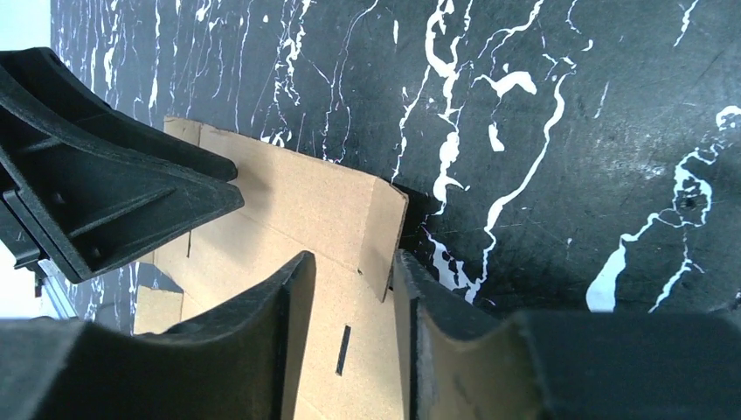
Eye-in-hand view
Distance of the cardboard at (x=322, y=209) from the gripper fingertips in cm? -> 6.0 cm
